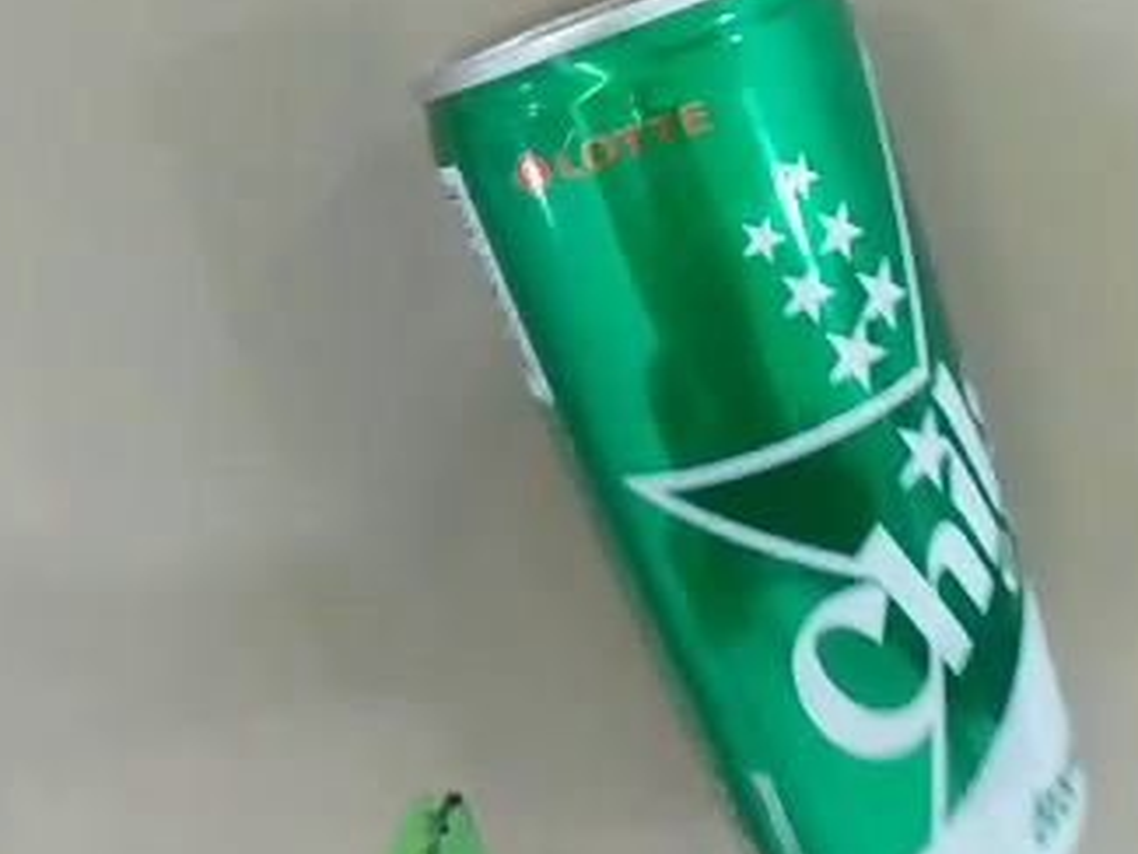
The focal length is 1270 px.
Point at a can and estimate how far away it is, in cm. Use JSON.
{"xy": [667, 169], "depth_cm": 12.8}
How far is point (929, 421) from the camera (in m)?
0.14
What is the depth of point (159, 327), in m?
0.17
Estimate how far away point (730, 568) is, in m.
0.14
